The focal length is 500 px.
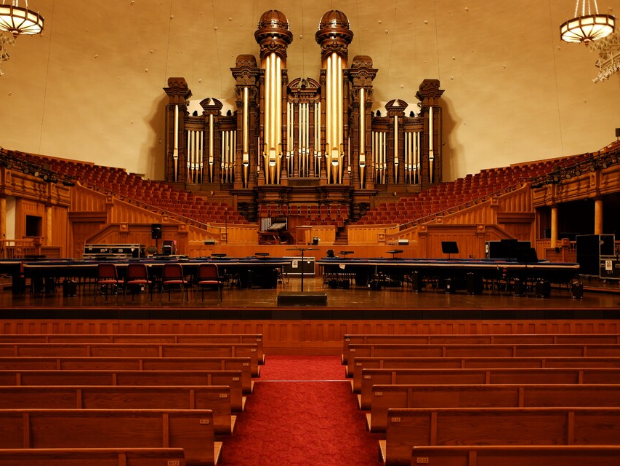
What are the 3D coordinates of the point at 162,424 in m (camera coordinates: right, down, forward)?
(-0.65, 0.84, 2.20)

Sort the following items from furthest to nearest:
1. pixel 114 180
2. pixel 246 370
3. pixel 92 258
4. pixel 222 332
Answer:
pixel 114 180
pixel 92 258
pixel 222 332
pixel 246 370

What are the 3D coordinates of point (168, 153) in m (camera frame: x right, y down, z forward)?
(-5.02, -2.79, 17.75)

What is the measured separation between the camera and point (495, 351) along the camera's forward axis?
3.94m

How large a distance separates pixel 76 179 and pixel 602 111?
15452 millimetres

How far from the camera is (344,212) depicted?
647 inches

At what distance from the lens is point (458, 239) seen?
12.8 meters

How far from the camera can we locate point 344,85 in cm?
1744

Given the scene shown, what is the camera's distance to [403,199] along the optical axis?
1617 cm

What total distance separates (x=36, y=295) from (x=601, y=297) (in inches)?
356

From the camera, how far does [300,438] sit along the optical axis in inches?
125

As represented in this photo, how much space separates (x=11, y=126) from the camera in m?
15.5

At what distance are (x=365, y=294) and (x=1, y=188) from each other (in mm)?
8962

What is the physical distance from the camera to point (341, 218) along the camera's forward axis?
1628 centimetres

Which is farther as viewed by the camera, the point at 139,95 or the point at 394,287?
the point at 139,95

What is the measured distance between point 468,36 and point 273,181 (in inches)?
342

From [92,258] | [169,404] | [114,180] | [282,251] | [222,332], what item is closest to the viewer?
[169,404]

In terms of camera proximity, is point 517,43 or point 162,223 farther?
point 517,43

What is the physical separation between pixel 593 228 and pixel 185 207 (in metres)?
12.4

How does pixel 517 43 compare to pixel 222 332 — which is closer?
pixel 222 332

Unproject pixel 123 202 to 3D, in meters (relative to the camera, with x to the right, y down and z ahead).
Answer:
(-5.10, -0.85, 13.75)

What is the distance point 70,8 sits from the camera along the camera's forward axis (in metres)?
16.4

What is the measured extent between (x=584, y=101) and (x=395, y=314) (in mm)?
12736
